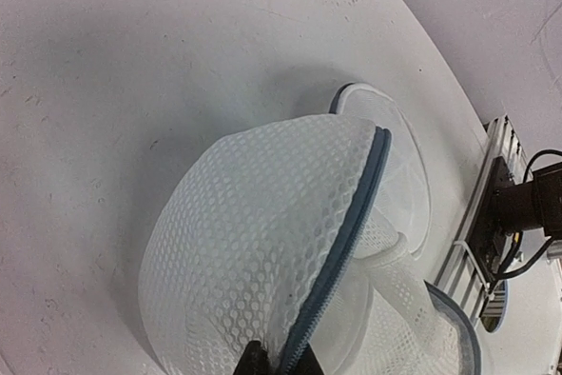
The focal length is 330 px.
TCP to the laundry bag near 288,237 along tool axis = 0.013 m
